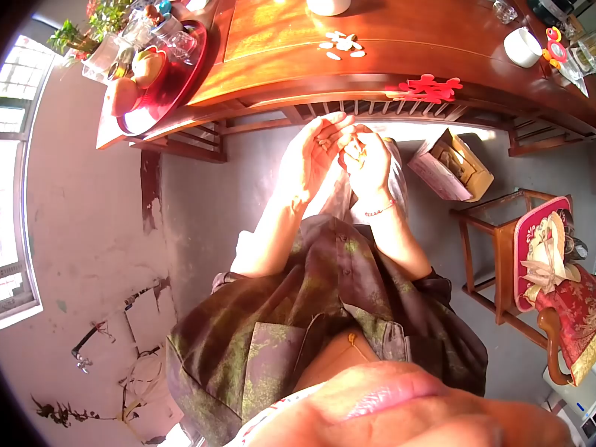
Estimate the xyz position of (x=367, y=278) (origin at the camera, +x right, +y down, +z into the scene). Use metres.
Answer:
(0.100, 0.080, 0.315)

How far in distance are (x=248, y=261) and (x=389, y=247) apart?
0.241m

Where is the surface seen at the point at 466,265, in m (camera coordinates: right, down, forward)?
(0.780, 0.204, 0.842)

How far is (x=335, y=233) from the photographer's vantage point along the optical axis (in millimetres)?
403

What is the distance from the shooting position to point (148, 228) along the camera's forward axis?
1.121m

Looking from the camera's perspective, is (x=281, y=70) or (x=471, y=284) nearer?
(x=281, y=70)

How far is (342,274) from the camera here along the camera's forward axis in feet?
1.103

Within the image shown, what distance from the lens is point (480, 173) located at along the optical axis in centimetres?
68.8

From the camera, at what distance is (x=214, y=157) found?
43.61 inches

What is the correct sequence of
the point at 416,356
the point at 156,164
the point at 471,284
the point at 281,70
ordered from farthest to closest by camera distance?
the point at 156,164 → the point at 471,284 → the point at 281,70 → the point at 416,356

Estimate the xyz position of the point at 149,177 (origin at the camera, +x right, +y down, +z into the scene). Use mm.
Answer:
(-886, -265, 1132)

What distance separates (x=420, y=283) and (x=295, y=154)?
0.954ft

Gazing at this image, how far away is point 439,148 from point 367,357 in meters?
0.860

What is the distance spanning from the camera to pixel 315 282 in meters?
0.301

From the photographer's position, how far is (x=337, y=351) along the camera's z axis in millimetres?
209

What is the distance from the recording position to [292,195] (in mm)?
330

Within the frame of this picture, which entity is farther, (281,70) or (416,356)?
(281,70)

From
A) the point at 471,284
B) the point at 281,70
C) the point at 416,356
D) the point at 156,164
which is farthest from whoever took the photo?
the point at 156,164

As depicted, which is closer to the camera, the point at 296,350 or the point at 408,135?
the point at 296,350

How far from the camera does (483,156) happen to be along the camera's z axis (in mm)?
846

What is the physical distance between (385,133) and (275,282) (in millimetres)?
893

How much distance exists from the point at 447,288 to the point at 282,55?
517 mm

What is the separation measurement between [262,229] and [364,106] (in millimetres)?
756
